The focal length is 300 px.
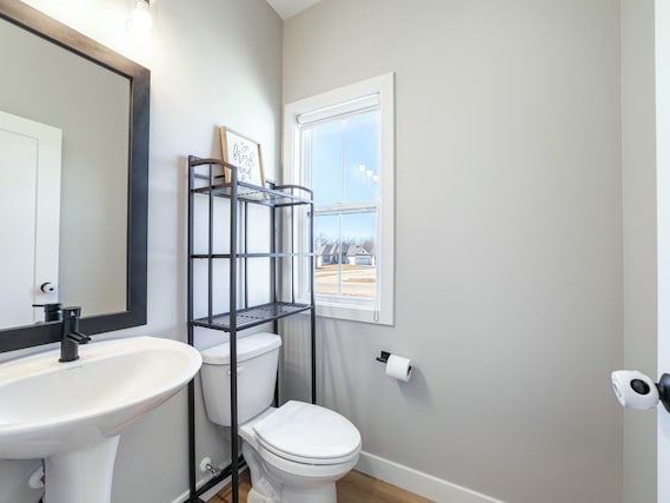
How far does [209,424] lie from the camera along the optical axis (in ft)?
4.77

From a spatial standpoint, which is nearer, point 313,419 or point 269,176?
point 313,419

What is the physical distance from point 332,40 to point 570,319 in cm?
190

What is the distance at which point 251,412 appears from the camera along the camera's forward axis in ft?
4.73

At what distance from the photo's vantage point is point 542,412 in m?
1.26

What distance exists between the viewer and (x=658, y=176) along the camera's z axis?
0.55 metres

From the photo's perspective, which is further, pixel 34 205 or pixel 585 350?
pixel 585 350

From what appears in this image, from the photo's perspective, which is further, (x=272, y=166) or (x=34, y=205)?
(x=272, y=166)

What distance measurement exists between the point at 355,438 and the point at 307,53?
7.01 ft

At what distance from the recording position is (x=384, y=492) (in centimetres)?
150

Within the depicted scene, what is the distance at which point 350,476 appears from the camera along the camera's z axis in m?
1.63

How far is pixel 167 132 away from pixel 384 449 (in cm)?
190

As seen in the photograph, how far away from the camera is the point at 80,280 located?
1.04m

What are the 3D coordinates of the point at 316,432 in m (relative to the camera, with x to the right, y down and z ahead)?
(-0.08, 0.77, 1.26)

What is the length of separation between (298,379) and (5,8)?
77.6 inches

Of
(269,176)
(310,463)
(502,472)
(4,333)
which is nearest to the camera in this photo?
(4,333)

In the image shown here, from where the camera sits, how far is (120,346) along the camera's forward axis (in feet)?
3.43

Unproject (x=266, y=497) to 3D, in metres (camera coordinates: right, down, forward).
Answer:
(-0.30, 1.09, 1.31)

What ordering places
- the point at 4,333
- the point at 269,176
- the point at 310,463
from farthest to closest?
1. the point at 269,176
2. the point at 310,463
3. the point at 4,333

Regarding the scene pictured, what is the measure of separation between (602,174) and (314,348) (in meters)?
1.53

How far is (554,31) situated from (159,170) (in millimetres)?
1745

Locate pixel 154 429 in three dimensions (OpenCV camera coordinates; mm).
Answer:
(-750, 741, 1228)

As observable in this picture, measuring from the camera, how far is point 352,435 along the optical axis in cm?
125
